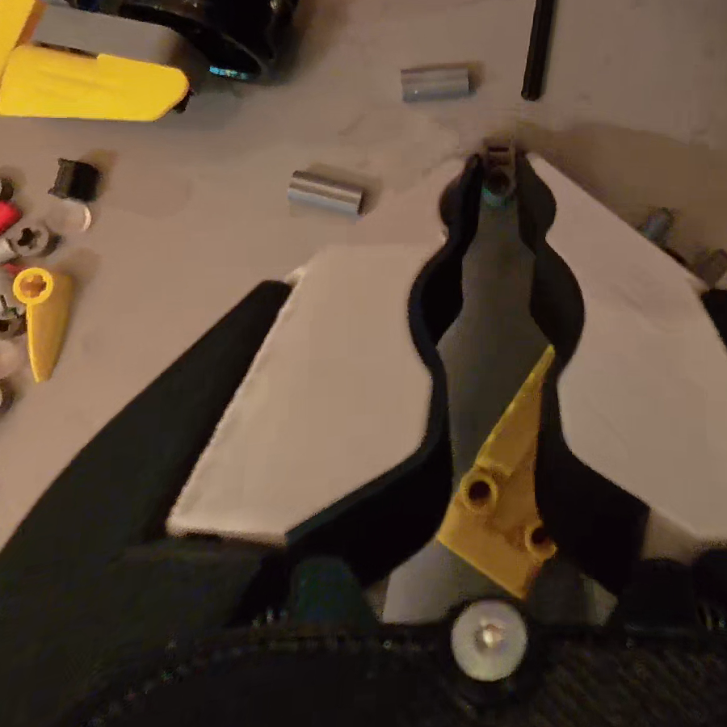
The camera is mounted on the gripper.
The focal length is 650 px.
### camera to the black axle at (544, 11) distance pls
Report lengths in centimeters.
13.9 centimeters

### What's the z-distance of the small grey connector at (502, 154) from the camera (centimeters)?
14.4 centimeters

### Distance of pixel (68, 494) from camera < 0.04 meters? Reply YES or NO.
NO

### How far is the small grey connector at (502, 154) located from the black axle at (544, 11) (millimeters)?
37 millimeters

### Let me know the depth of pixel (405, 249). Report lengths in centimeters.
10.3 centimeters

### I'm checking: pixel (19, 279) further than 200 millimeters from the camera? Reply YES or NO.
NO

